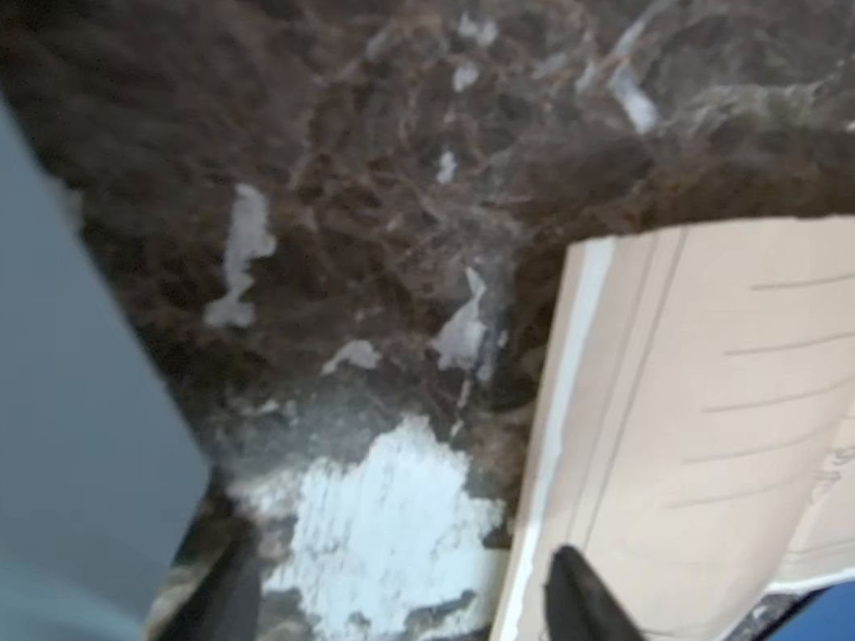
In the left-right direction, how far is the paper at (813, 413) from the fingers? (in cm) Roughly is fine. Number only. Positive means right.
9

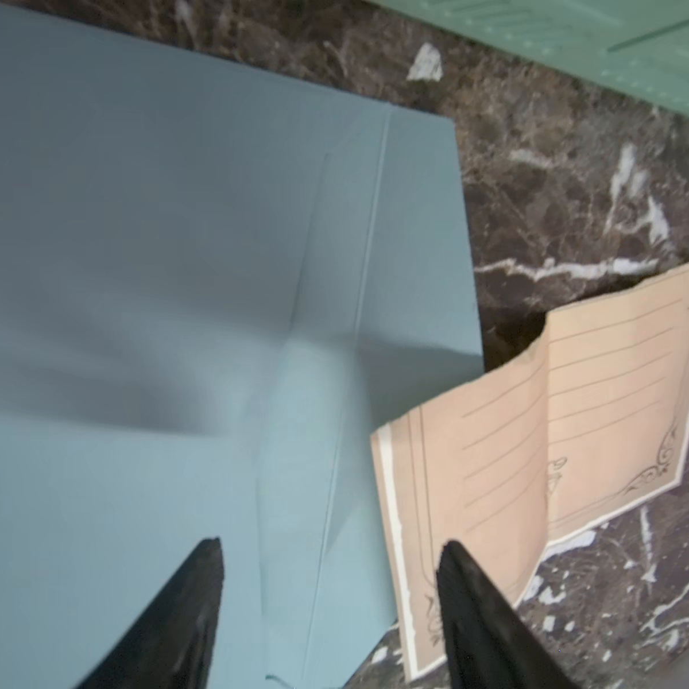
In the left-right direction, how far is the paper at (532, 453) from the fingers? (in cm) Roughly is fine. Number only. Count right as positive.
8

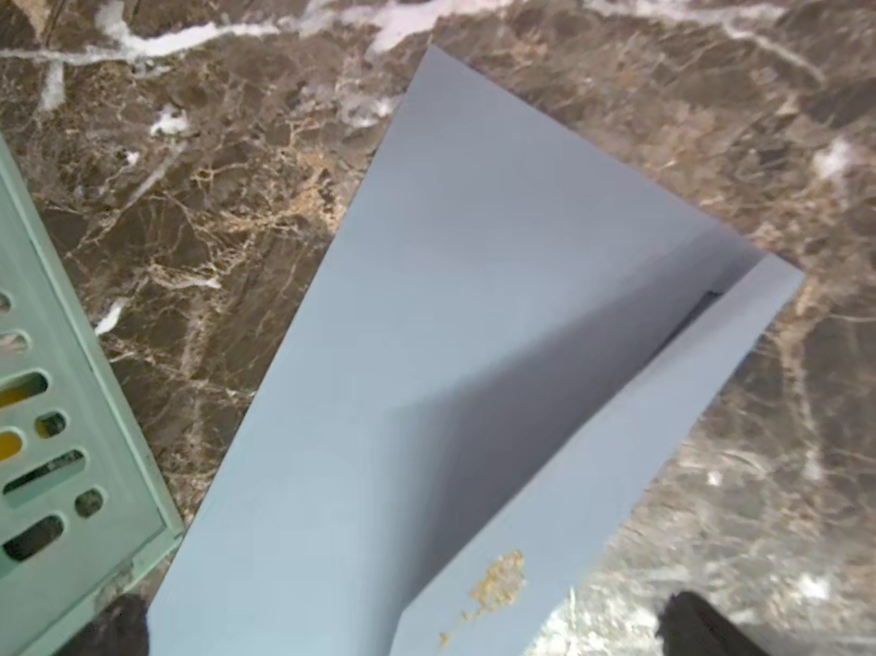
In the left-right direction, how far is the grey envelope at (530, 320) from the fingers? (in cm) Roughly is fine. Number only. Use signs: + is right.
3

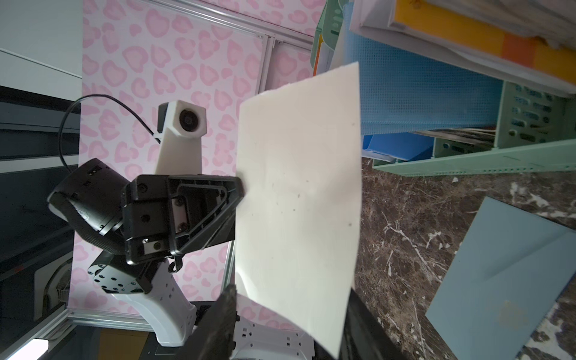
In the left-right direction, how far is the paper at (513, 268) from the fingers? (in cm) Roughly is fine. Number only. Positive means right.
29

